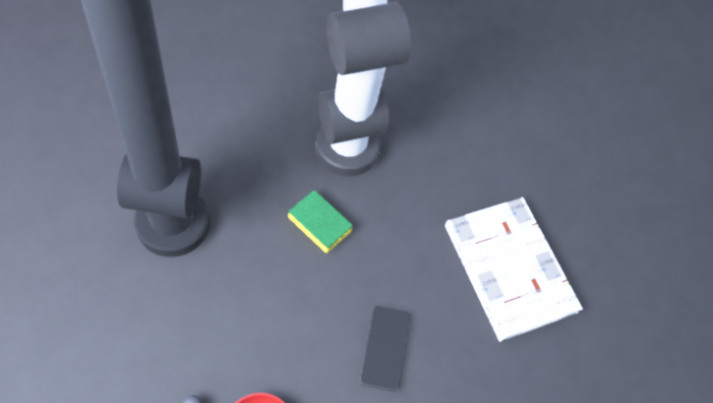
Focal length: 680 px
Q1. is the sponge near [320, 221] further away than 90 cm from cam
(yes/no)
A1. Yes

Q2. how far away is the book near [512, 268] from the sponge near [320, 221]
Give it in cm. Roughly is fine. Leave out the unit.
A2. 36

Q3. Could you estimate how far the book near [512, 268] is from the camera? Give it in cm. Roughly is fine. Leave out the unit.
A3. 124

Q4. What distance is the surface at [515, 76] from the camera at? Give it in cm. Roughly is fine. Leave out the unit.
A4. 148

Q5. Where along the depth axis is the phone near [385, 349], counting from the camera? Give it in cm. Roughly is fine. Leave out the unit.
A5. 116

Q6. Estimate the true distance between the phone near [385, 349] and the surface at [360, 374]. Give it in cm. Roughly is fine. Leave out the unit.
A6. 6

